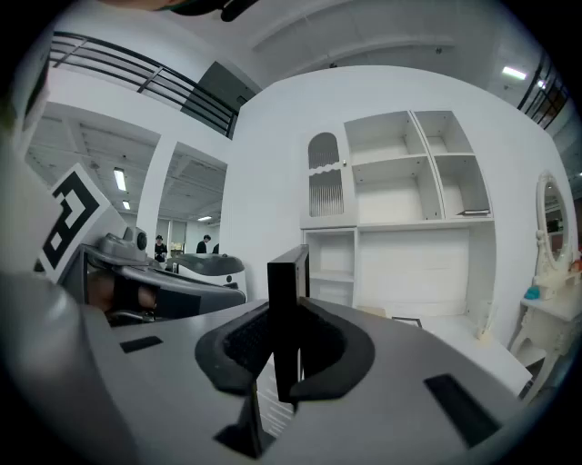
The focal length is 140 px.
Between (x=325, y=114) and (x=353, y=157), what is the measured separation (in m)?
0.559

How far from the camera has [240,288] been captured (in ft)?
3.370

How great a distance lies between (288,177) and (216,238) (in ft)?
16.976

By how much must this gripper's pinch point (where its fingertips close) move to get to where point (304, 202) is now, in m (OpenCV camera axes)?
(0.079, -0.212, 0.651)

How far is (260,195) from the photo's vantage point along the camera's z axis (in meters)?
1.310

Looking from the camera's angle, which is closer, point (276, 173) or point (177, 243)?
point (276, 173)

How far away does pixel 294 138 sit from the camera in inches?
45.14

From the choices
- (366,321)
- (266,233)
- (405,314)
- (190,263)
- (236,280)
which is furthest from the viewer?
(266,233)

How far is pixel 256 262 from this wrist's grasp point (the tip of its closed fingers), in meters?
1.212

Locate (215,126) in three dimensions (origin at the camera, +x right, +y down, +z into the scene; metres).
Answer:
(-1.504, -2.054, 2.130)

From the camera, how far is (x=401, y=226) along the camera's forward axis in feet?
1.812

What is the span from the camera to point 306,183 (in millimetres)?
763

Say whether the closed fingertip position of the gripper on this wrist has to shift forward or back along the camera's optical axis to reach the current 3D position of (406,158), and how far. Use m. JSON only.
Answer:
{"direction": "forward", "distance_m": 0.400}

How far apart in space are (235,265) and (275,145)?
3.952 feet

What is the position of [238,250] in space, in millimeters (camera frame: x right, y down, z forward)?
(-562, 213, 1409)

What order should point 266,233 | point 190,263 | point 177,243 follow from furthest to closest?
1. point 177,243
2. point 266,233
3. point 190,263

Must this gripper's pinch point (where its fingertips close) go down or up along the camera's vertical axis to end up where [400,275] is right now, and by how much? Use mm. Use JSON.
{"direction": "down", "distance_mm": 215}

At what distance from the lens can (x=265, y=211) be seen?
1.244m

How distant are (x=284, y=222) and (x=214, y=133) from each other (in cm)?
181.4

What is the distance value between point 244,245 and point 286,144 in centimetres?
108.7

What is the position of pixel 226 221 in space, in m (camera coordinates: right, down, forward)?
(-0.788, -0.113, 1.592)

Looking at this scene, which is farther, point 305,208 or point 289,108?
point 289,108

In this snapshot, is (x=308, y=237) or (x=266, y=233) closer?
(x=308, y=237)

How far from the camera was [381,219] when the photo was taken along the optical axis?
756 millimetres

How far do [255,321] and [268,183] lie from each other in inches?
51.46

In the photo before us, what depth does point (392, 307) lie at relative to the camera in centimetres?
65.7

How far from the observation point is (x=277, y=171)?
1217mm
